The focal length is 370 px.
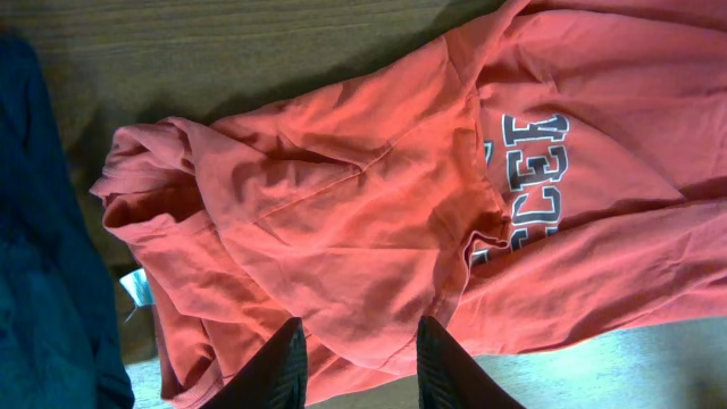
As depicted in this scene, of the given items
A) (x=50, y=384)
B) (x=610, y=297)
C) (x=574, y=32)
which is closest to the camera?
(x=50, y=384)

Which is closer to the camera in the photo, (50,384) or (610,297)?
(50,384)

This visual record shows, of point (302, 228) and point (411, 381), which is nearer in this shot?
point (302, 228)

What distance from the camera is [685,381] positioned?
1.247 ft

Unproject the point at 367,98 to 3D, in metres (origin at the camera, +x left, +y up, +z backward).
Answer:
(-0.002, 0.074, -0.256)

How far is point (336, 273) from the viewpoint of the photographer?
0.288 m

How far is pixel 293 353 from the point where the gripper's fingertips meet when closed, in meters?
0.021

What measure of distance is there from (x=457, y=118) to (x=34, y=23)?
293mm

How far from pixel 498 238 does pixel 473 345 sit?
0.341 ft

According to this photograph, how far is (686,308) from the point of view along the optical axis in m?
0.343

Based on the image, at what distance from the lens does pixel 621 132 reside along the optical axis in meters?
0.305

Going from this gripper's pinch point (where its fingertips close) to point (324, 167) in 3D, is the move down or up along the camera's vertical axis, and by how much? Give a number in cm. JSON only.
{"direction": "up", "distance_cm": 6.0}

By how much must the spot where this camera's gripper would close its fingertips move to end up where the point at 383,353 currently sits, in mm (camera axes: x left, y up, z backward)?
(-17, -87, -202)

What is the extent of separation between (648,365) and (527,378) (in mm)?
129

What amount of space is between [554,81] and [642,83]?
0.078 meters

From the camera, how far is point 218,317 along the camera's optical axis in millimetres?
283

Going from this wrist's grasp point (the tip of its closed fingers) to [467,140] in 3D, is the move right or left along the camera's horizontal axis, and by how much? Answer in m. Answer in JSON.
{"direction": "right", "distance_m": 0.078}

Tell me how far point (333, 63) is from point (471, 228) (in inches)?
6.55

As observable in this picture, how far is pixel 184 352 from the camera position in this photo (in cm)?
29.1

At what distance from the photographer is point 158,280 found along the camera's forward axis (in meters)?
0.270

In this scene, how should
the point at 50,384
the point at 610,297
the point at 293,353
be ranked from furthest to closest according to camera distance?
the point at 610,297, the point at 50,384, the point at 293,353

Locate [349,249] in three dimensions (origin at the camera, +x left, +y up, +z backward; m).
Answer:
(0.011, -0.034, -0.286)

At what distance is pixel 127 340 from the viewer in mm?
303

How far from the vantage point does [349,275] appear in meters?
0.290

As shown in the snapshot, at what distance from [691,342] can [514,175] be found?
274 millimetres

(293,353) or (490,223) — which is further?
(490,223)

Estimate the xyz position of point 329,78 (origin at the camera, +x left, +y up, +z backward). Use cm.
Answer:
(2.5, 9.2, -27.0)
